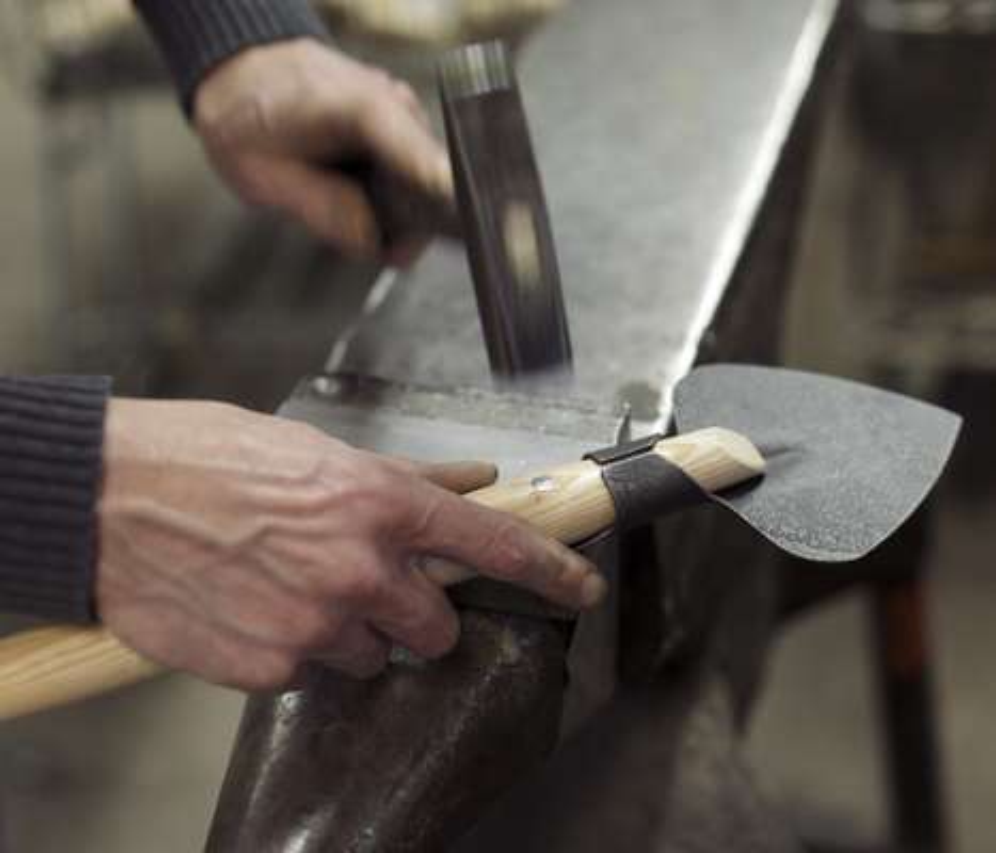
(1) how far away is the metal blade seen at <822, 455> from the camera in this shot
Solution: 0.733 m.
